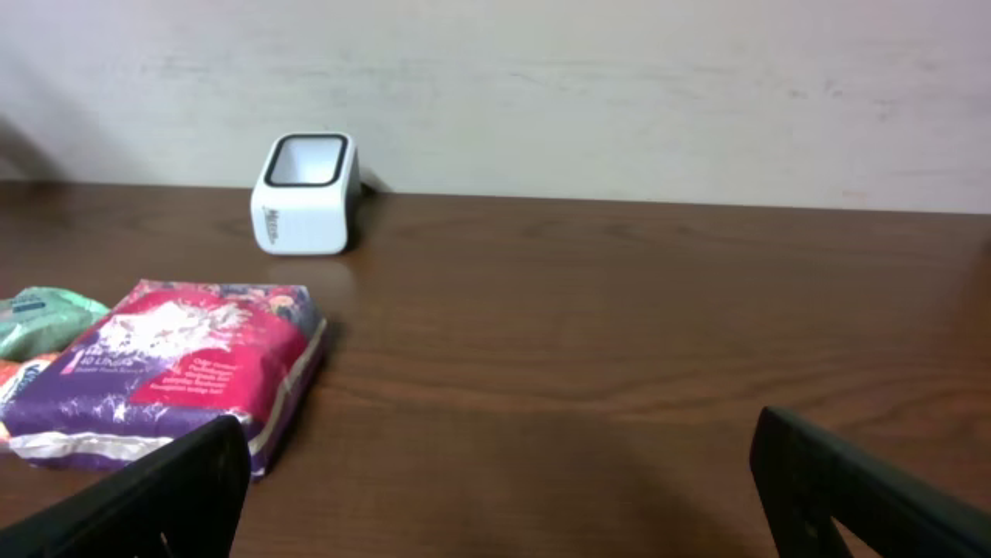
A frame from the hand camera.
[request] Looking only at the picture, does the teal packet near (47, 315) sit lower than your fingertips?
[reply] No.
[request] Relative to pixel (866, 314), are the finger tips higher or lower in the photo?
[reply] Lower.
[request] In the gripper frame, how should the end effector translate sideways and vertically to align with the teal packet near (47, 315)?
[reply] 30.5 cm to the left, 9.4 cm down.
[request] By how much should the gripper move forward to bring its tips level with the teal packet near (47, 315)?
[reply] 22.4 cm.
